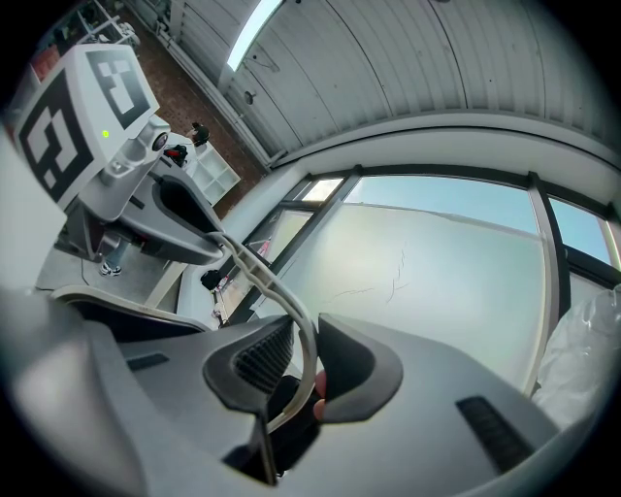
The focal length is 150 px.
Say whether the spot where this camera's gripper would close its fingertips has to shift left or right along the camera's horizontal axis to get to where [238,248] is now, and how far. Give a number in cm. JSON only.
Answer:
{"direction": "left", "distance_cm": 5.3}

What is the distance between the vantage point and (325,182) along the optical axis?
198.9 centimetres

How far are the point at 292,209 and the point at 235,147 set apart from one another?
75.54 inches

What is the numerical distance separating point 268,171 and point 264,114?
113.7 centimetres

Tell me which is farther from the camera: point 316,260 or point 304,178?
point 304,178

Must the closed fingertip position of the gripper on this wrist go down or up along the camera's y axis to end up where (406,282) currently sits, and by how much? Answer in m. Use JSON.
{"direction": "down", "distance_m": 0.145}

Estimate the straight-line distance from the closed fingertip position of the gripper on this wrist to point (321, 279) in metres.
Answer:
0.891

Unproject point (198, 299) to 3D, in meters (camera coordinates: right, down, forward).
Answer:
(-1.089, 0.544, 1.207)

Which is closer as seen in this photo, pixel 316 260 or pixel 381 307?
pixel 381 307

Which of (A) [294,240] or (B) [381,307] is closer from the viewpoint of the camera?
(B) [381,307]

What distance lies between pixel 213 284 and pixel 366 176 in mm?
2182

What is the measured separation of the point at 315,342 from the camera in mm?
96

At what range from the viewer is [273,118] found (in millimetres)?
1951

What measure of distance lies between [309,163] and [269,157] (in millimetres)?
950

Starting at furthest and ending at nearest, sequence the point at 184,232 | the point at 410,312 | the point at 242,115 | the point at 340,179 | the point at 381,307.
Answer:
1. the point at 242,115
2. the point at 340,179
3. the point at 381,307
4. the point at 410,312
5. the point at 184,232

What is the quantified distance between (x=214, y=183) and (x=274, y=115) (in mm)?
1500

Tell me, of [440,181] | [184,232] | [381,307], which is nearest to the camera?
[184,232]

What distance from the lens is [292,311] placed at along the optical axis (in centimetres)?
10.5

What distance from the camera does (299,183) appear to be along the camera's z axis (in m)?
2.168

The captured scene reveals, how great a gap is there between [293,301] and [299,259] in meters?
1.116

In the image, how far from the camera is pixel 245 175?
262.8 centimetres

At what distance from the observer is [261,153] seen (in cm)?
238.7

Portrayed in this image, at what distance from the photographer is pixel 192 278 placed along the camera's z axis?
1.454m

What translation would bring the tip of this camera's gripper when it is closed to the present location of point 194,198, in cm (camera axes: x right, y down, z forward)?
(-11.3, -10.2, 2.2)

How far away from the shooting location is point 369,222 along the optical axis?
1056 mm

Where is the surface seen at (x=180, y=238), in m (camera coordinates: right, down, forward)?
(-0.102, -0.005, 0.096)

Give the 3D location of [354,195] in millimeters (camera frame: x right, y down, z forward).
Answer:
(461, -490, 1387)
